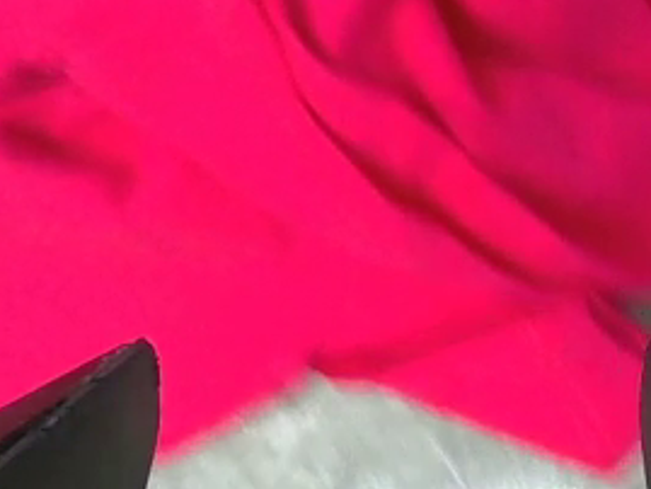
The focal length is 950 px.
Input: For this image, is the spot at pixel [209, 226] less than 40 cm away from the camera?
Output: yes
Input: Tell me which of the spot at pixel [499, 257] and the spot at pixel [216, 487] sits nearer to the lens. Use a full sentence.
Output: Between the spot at pixel [499, 257] and the spot at pixel [216, 487], the one closer to the camera is the spot at pixel [499, 257].
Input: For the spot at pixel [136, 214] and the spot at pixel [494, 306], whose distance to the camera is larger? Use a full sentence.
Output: Ranking the spot at pixel [136, 214] and the spot at pixel [494, 306] by depth, the farther comes out as the spot at pixel [136, 214].
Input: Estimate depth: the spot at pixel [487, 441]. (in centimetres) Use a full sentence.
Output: The spot at pixel [487, 441] is at a depth of 26.9 cm.
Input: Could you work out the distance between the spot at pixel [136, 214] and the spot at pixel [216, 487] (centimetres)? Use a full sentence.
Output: Going straight from the spot at pixel [136, 214] to the spot at pixel [216, 487] covers 9.1 cm.
